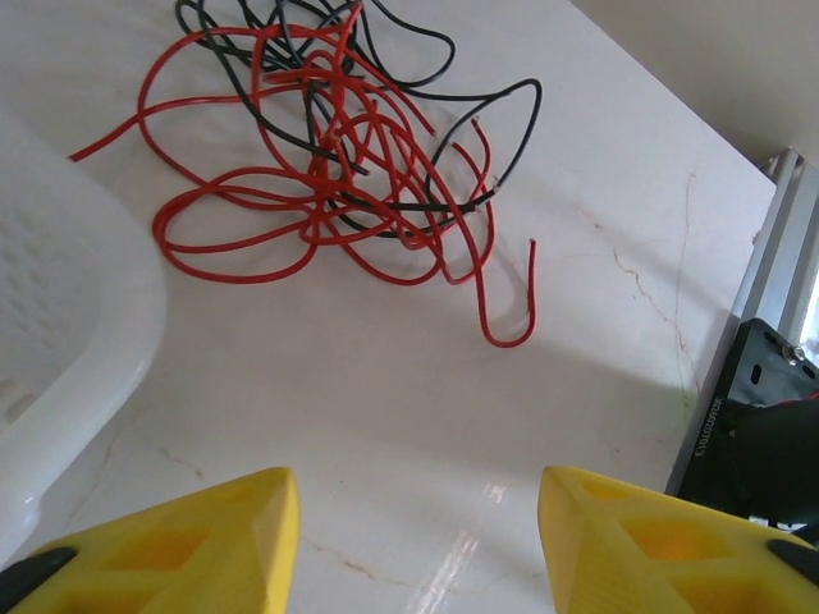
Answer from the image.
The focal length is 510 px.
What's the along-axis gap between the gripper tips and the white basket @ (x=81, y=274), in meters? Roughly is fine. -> 0.05 m forward.
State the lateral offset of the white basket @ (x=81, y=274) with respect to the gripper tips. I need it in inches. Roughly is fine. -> For the white basket @ (x=81, y=274): 3 in left.
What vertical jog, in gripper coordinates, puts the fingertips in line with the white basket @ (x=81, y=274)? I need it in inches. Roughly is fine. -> Shift 1 in up.
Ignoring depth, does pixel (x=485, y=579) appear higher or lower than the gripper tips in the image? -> In the image, pixel (x=485, y=579) appears lower than the gripper tips.
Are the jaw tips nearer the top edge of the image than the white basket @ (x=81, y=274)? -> No.
